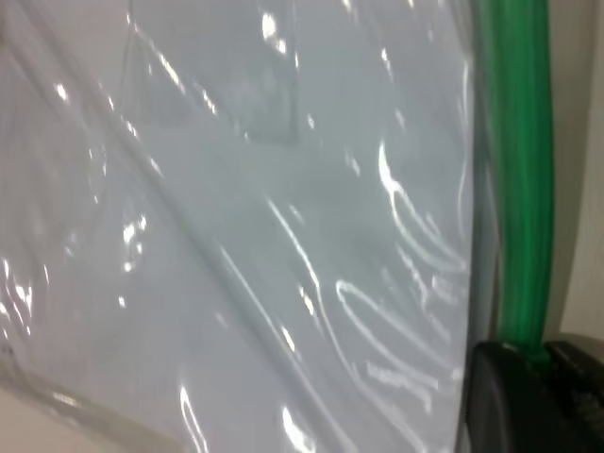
From the lens, the spot at pixel [369, 260] is about 15 centimetres away.
The camera depth at the spot at pixel [19, 72] is 22 centimetres.
The depth offset of the spot at pixel [31, 40] relative to the spot at pixel [436, 348] is 7 centimetres.
The spot at pixel [16, 436] sits 22 centimetres from the camera.
Of the spot at pixel [579, 24] and the spot at pixel [494, 406], the one nearer the lens is the spot at pixel [494, 406].
Going straight from the spot at pixel [494, 406] to the spot at pixel [16, 436] covers 19 centimetres.
